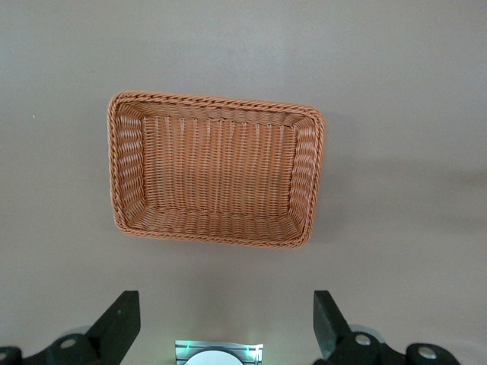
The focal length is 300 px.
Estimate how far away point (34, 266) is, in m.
0.61
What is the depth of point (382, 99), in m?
0.51
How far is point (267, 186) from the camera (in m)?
0.55
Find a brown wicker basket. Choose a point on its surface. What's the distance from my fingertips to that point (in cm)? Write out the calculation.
Where the fingertips would meet: at (227, 297), depth ≈ 16.4 cm
Brown wicker basket: at (210, 169), depth ≈ 54.6 cm
Ahead = object depth - fingertip depth = 54.6 - 16.4 = 38.2 cm
Right of the fingertips ≈ -5.5 cm
Down from the fingertips ≈ -9.3 cm
Distance = sqrt(ahead^2 + right^2 + down^2) = sqrt(38.2^2 + (-5.5)^2 + (-9.3)^2) = 39.7 cm
